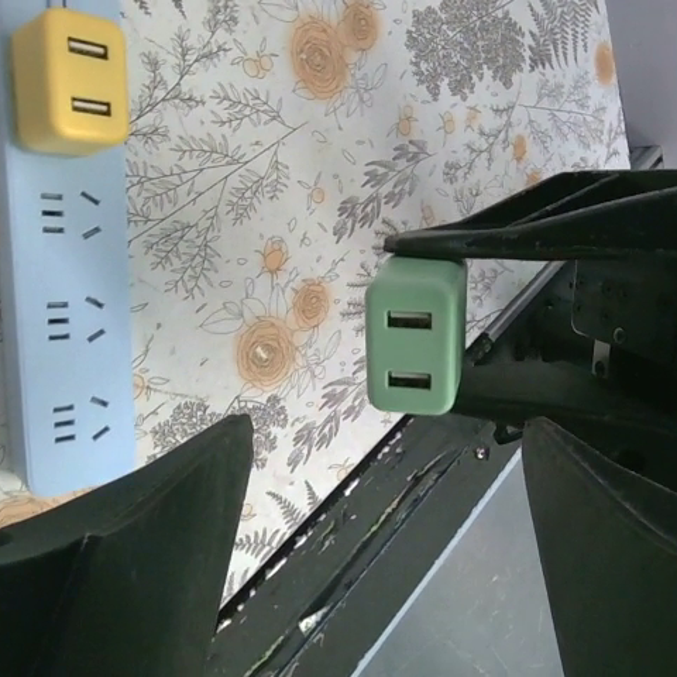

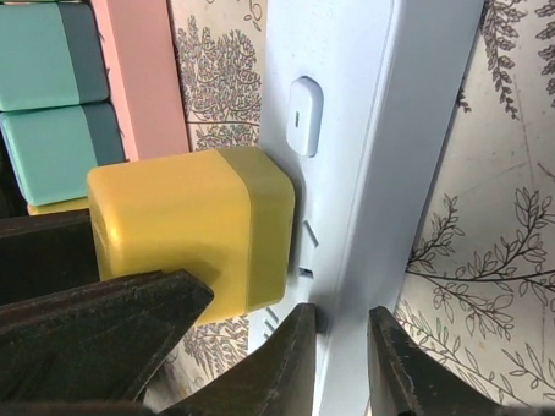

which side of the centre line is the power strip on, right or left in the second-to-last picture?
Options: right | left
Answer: left
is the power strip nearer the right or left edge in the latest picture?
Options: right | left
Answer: right
